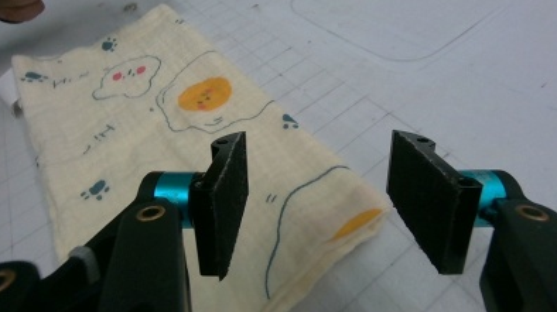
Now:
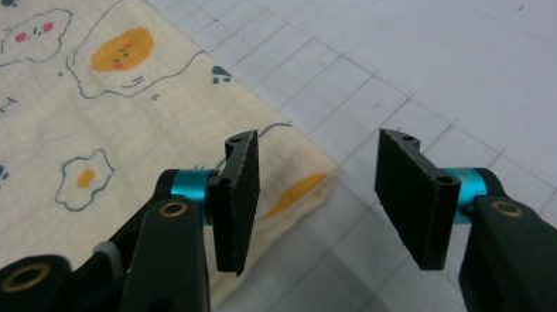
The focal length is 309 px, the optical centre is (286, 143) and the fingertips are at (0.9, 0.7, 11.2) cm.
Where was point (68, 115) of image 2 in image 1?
[158, 143]
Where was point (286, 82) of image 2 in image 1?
[342, 131]
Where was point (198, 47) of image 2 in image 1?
[269, 97]
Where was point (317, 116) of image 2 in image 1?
[369, 162]
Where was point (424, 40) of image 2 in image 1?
[460, 105]
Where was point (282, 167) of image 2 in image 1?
[344, 202]
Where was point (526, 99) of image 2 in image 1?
[550, 162]
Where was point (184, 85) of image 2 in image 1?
[258, 127]
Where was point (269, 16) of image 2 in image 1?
[326, 75]
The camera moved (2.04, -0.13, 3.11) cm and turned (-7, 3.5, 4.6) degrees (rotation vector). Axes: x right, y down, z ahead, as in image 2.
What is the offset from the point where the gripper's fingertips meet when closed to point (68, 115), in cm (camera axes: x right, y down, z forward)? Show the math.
Match in image 1: (158, 143)
Lens distortion: small
Corrected for the turn = (158, 143) rotated by (7, -3.5, -4.6) degrees = (133, 116)
Disparity in x = 133 - 68 = 65 px
Pixels from centre = 133 - 286 = -153 px
Depth = (focal length * move right - pixels from centre * move ahead) / disparity = (309 * 2.04 - (-153) * 3.11) / 65 = (630.36 - (-475.83)) / 65 = 1106.19 / 65 = 17.0 cm
Right of the camera = (x - centre x) * depth / focal length = (68 - 286) * 17.0 / 309 = -12.0 cm
Down from the camera = (y - centre y) * depth / focal length = (115 - 143) * 17.0 / 309 = -1.5 cm
Offset = (right, down, depth) - fingertips = (-12.0, -1.5, 17.0) - (0.9, 0.7, 11.2) = (-12.9, -2.2, 5.8) cm
Between the fingers? no
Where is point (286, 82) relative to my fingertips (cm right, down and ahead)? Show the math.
Match in image 1: (342, 131)
Lens distortion: small
Corrected for the turn = (342, 131) rotated by (7, -3.5, -4.6) degrees = (321, 89)
Disparity in x = 321 - 286 = 35 px
Pixels from centre = 321 - 286 = 35 px
Depth = (focal length * move right - pixels from centre * move ahead) / disparity = (309 * 2.04 - 35 * 3.11) / 35 = (630.36 - 108.85) / 35 = 521.51 / 35 = 14.9 cm
Right of the camera = (x - centre x) * depth / focal length = (286 - 286) * 14.9 / 309 = 0.0 cm
Down from the camera = (y - centre y) * depth / focal length = (82 - 143) * 14.9 / 309 = -2.9 cm
Offset = (right, down, depth) - fingertips = (0.0, -2.9, 14.9) - (0.9, 0.7, 11.2) = (-0.9, -3.6, 3.7) cm
Between the fingers? no
